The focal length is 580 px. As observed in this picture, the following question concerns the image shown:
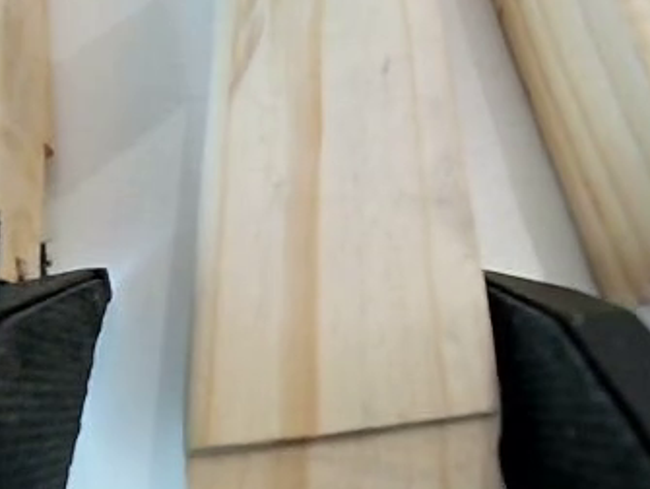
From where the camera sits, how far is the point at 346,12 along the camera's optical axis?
3.80 inches

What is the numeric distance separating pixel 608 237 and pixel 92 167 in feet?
0.315

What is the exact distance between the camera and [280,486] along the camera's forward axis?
0.071 m

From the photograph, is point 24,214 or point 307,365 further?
point 24,214

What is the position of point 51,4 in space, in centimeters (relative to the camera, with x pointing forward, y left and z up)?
(13.3, 6.4, 5.6)

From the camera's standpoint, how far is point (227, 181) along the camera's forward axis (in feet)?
0.290

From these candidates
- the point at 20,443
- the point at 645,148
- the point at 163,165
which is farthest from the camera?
the point at 163,165

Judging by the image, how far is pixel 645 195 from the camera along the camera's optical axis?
0.091 metres

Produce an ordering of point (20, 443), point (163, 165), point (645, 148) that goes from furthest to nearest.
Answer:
1. point (163, 165)
2. point (645, 148)
3. point (20, 443)

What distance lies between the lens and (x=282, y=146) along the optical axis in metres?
0.089

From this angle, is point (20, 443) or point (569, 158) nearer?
point (20, 443)

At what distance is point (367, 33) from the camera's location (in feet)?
0.311

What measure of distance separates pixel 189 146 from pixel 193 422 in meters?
0.062

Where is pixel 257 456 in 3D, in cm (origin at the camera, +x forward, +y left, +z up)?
(7.2, 0.8, -2.6)

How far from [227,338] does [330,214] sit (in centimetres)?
2.3

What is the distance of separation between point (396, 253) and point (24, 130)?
7.4 cm

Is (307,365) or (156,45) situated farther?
(156,45)

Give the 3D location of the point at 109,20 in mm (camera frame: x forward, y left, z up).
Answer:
(132, 49, 51)

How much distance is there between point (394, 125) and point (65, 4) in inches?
3.63

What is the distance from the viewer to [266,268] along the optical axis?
82mm

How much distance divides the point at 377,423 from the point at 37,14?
114 mm

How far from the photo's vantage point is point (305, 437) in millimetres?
73

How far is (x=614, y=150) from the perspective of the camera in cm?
9.7
